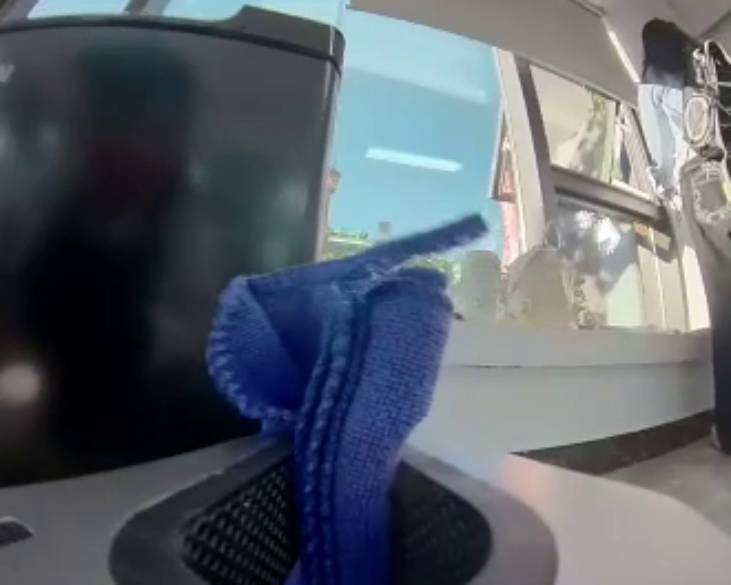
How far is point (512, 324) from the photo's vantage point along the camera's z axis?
0.765 metres

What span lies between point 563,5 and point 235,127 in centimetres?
262.8

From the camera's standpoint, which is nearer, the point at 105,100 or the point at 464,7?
the point at 105,100

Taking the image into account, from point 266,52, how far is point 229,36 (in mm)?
22

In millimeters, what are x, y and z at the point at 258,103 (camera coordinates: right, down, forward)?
(-50, -89, 137)

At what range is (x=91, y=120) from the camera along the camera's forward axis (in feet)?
0.366

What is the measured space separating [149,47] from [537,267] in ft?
3.228

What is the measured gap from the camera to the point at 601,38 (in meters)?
1.583

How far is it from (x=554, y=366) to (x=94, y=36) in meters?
0.948

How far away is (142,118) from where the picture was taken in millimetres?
120

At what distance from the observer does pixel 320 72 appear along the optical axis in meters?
0.148

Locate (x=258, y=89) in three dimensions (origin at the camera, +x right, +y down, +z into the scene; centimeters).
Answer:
(-5.0, -9.6, 13.7)

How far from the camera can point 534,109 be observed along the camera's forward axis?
1.262 m

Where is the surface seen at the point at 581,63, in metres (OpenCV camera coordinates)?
(1.226, -1.231, 1.441)

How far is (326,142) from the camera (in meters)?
0.151

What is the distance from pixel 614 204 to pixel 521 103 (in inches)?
25.70

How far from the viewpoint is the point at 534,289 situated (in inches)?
35.06

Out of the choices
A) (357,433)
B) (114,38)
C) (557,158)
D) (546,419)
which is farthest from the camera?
(557,158)

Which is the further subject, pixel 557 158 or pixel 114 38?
pixel 557 158

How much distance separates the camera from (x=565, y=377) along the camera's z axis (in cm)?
77.7

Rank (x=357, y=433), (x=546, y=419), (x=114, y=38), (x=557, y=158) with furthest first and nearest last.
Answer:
(x=557, y=158) → (x=546, y=419) → (x=114, y=38) → (x=357, y=433)

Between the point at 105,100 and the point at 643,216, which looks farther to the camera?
the point at 643,216

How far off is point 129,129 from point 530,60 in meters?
1.828
